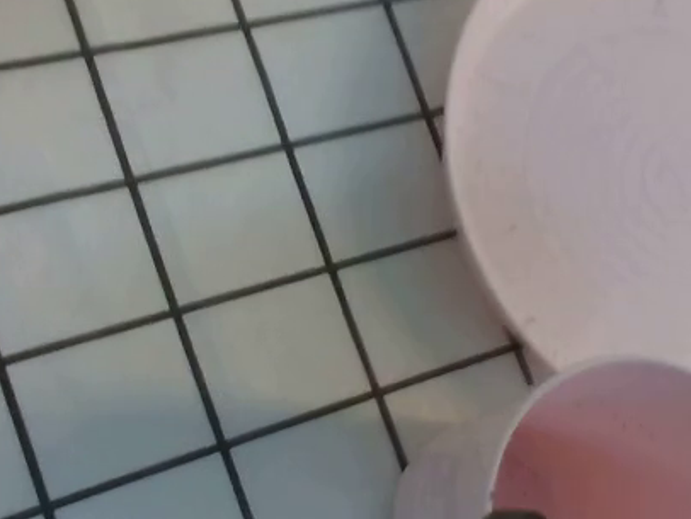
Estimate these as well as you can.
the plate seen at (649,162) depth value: 34 cm
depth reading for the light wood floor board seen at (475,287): light wood floor board not found
